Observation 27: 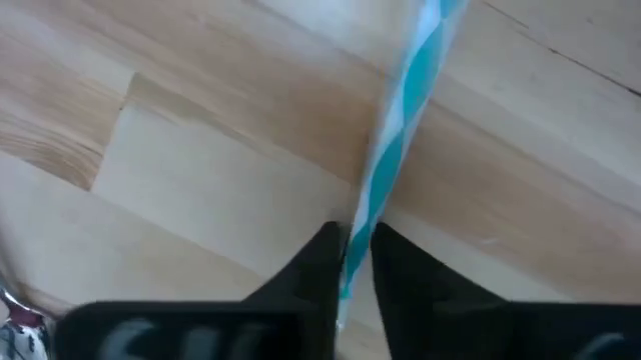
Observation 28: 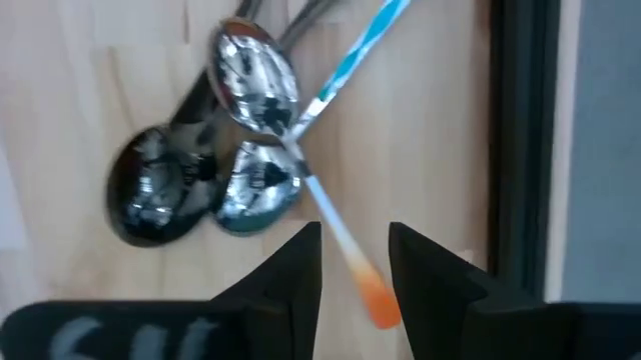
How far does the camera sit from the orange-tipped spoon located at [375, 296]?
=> 17.4 cm
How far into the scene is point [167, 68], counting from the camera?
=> 14.5 cm
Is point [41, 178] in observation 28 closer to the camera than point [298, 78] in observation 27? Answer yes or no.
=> No
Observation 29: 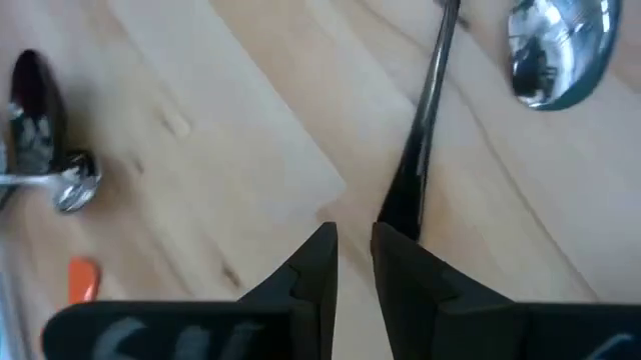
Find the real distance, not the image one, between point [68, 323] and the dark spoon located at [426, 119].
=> 13.2 cm
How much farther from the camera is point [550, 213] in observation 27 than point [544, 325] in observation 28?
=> 6.5 cm
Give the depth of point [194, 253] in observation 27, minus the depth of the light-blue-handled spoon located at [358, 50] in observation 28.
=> -4.3 cm
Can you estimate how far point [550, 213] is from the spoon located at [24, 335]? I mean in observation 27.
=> 18.2 cm
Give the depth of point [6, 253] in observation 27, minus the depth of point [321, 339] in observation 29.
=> 4.4 cm
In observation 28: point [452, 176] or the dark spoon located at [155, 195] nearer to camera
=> The dark spoon located at [155, 195]
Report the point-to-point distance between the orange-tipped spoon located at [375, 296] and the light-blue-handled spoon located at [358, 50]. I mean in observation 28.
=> 12.5 cm
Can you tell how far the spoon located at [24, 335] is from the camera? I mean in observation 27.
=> 11.0 cm
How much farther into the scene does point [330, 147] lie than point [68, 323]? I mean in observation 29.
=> 11.3 cm
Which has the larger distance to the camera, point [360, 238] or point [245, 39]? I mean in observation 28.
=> Point [360, 238]
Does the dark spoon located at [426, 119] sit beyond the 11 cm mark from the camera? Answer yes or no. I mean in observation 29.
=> Yes
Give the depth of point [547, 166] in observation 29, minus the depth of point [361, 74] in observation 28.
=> -2.4 cm
